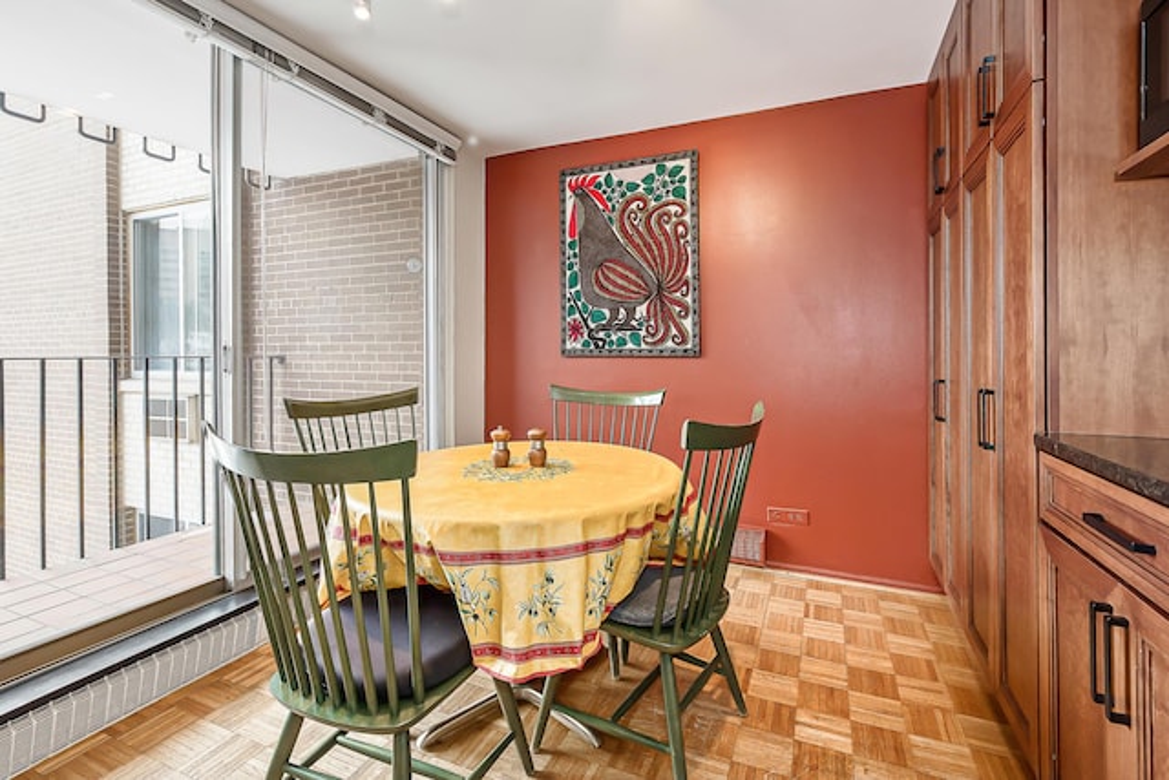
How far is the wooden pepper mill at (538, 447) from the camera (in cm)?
183.4
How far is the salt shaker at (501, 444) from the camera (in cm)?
182.5
